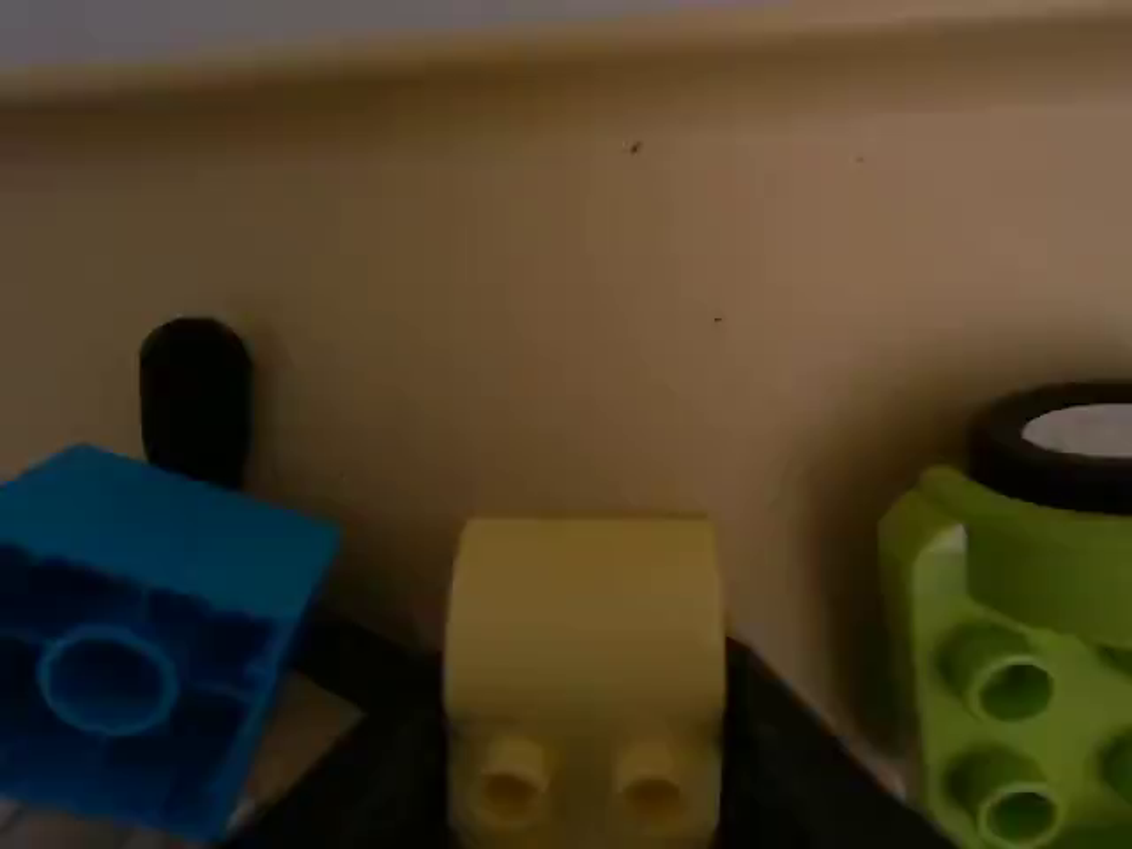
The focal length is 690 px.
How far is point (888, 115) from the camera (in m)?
0.075
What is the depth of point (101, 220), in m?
0.085
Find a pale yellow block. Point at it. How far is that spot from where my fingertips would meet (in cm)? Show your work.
Where the fingertips would meet: pixel (584, 681), depth ≈ 9.5 cm
Pale yellow block: pixel (584, 641), depth ≈ 7.8 cm
Forward = object depth − fingertip depth = 7.8 − 9.5 = -1.7 cm
Right of the fingertips ≈ 0.0 cm
Down from the fingertips ≈ -1.1 cm
Straight-line distance = √(forward² + right² + down²) = √((-1.7)² + 0.0² + (-1.1)²) = 2.0 cm
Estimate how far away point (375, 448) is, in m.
0.092
